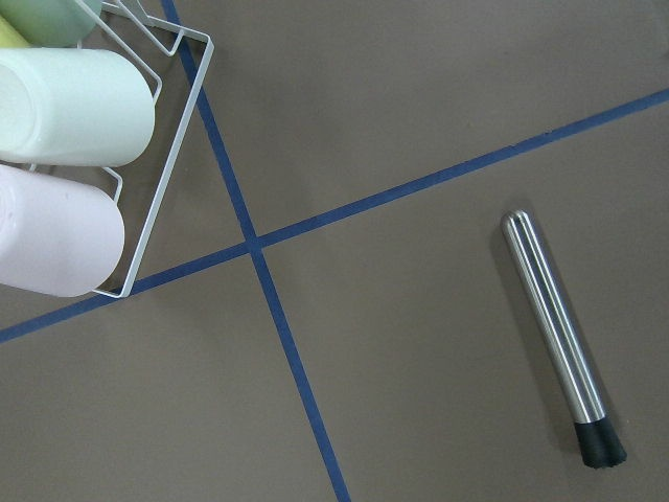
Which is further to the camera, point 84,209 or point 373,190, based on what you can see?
point 373,190

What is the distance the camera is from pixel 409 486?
15.33 inches

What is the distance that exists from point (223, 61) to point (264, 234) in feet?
0.497

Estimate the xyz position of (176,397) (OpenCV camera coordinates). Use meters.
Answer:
(-0.128, 0.116, 0.390)

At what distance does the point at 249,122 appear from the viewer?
407 mm

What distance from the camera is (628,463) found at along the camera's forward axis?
394 mm

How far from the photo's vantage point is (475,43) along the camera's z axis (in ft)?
1.362

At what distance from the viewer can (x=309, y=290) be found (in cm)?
39.9

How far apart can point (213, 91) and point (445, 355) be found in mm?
291

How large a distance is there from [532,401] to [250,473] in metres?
0.235

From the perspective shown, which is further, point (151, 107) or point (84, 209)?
point (151, 107)

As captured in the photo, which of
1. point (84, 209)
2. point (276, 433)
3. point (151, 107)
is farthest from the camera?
point (276, 433)

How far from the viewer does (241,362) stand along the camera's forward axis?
393 mm

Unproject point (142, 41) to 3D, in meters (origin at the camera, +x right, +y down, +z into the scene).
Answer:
(-0.162, -0.179, 0.408)

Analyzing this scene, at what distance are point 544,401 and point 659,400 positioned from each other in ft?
0.315

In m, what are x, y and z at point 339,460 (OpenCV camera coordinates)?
(0.003, 0.166, 0.390)

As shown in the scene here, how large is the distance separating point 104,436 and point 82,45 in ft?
1.058

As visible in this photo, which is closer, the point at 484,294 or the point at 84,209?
the point at 84,209

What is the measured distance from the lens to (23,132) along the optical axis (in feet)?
0.823

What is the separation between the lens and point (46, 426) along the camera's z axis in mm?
387

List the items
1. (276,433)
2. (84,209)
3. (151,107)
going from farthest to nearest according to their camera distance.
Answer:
(276,433), (151,107), (84,209)

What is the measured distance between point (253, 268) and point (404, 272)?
124 millimetres

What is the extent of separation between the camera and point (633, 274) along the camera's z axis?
0.404 meters
